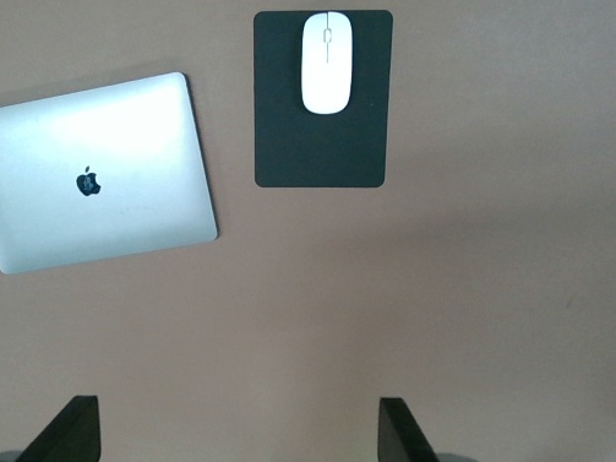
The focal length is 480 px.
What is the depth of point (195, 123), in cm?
59.1
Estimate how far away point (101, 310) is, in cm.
66.1
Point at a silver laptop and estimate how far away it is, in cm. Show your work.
Position in the image: (88, 175)
Endpoints: (68, 95), (101, 257)
Apparent size = sqrt((101 - 68)^2 + (257 - 95)^2) = 165 px
Physical size ≈ 21.0 cm
Distance = focal length * physical size / apparent size = 480 * 21.0 / 165 = 61.1 cm
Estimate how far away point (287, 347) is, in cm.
66.6
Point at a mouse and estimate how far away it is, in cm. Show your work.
Position in the image: (326, 77)
Endpoints: (326, 12), (326, 114)
Apparent size = 114 - 12 = 102 px
Physical size ≈ 11.4 cm
Distance = focal length * physical size / apparent size = 480 * 11.4 / 102 = 53.6 cm
